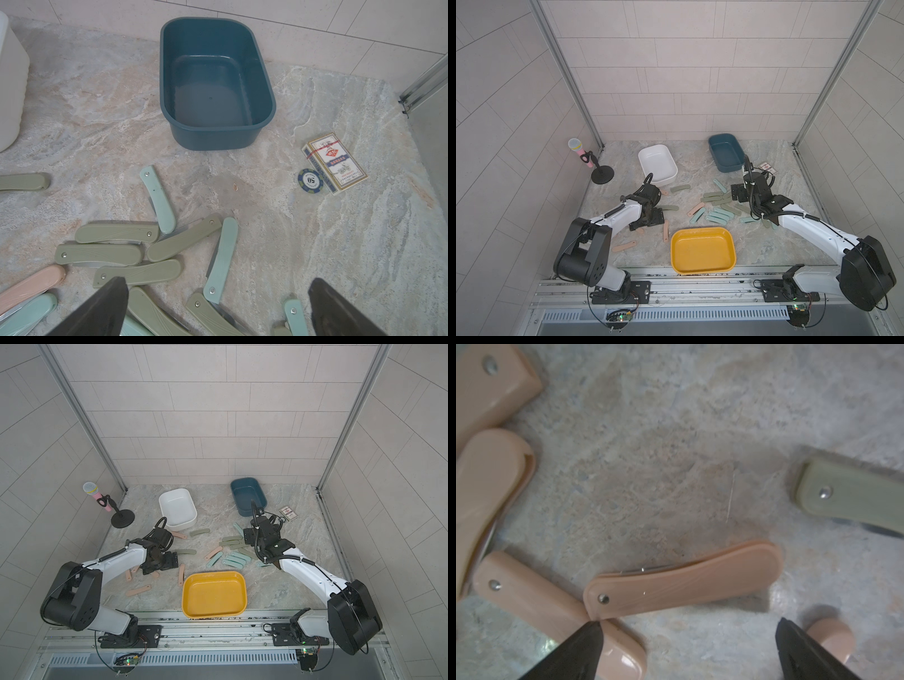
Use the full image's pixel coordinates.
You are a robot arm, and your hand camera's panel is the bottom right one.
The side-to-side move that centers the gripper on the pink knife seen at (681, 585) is 0.2 in left.
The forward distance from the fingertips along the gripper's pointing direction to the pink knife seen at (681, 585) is 0.3 in.
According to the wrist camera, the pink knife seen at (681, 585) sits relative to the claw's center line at 0.7 in up.
